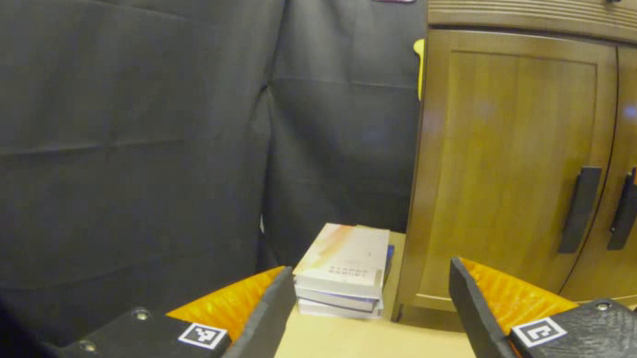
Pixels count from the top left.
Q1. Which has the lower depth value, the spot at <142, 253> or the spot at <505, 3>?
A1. The spot at <505, 3>.

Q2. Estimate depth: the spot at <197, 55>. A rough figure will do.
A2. Around 72 cm.

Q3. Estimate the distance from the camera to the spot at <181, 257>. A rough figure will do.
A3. Around 80 cm.

